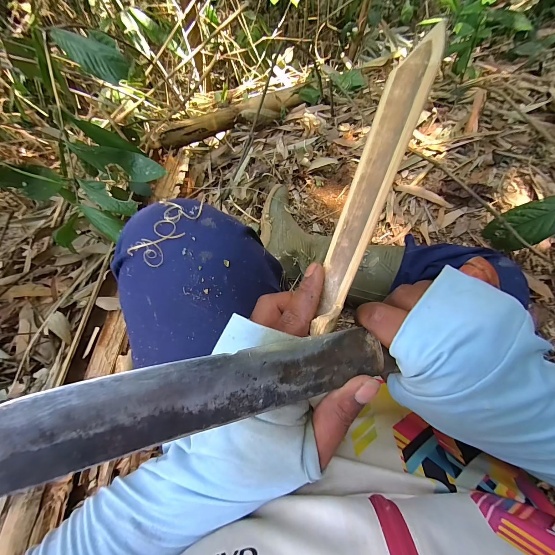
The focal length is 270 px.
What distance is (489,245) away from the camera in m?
0.638

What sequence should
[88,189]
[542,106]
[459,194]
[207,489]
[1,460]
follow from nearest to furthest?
1. [1,460]
2. [207,489]
3. [88,189]
4. [459,194]
5. [542,106]

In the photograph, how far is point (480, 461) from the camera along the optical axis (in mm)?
204

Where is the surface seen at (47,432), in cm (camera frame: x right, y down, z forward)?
(-9.9, 6.7, 11.7)

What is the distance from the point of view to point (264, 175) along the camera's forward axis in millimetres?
727

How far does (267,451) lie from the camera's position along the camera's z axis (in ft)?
0.515

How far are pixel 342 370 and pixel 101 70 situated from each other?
25.57 inches

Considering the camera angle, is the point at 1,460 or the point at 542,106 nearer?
the point at 1,460

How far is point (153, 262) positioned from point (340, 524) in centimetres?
20.5

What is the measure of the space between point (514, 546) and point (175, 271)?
0.250 m

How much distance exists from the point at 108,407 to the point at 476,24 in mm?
1299

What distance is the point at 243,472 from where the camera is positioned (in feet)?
0.540

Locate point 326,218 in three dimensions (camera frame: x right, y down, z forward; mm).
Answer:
(133, -160, 727)

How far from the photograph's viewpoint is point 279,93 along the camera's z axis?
1.044 metres

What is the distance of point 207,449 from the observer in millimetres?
172

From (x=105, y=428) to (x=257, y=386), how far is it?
0.240 ft

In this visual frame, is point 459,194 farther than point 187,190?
No

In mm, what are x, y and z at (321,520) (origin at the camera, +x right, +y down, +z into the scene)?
(26, 143, 159)

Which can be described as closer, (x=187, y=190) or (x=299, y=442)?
(x=299, y=442)

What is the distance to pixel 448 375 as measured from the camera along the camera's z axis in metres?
0.149

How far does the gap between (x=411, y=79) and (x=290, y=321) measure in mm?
147

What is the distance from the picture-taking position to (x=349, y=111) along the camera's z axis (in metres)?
0.953

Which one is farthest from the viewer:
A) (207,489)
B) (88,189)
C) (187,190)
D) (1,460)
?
(187,190)
